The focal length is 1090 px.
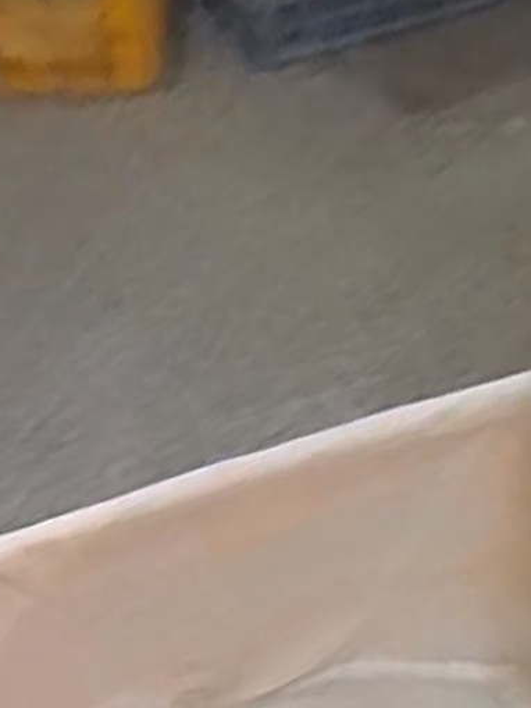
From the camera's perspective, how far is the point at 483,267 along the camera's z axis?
1.734 metres

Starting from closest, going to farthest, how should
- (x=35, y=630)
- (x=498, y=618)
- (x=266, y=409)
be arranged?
(x=35, y=630) → (x=498, y=618) → (x=266, y=409)

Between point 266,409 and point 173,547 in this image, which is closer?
point 173,547

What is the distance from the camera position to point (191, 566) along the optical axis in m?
1.088

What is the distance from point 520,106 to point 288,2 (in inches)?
20.54

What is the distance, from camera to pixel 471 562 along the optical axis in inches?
47.17

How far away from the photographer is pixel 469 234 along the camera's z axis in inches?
71.95

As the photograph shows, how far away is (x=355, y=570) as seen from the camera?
3.877ft

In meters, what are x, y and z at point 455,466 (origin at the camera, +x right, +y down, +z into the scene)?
(0.197, 0.117, 1.106)

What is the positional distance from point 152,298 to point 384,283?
367 millimetres

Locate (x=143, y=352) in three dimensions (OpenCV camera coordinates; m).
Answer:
(-0.182, 0.001, 1.684)

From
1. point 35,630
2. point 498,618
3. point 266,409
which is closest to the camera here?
point 35,630

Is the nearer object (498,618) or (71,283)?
(498,618)

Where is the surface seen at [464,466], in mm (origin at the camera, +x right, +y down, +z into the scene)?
(207, 117, 1104)

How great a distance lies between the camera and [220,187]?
1.892 m

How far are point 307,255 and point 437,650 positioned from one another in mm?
734

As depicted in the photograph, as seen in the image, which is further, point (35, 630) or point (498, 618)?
point (498, 618)

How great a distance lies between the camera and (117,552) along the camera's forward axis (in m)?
1.031

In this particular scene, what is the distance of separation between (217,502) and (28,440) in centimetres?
64.8

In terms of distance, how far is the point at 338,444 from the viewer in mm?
1052

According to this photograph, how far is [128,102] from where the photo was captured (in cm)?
210.7

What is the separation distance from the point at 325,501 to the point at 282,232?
0.809 metres

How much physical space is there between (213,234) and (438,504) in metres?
0.787
